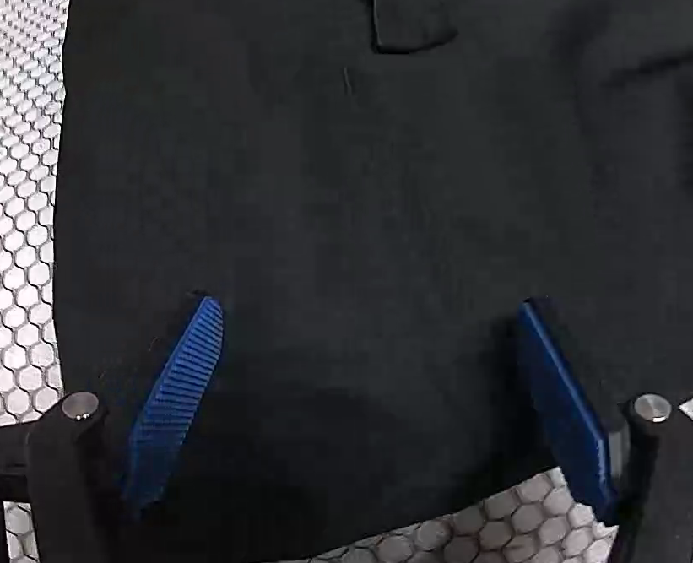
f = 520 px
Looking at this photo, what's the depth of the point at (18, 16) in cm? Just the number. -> 23.4
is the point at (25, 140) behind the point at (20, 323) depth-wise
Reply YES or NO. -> YES
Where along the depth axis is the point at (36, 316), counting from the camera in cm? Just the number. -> 16.4
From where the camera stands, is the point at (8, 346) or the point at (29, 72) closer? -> point at (8, 346)
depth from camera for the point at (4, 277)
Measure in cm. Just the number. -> 16.8
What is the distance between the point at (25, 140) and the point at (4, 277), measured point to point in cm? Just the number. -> 6.9
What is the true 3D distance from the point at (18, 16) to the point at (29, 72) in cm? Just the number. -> 6.2
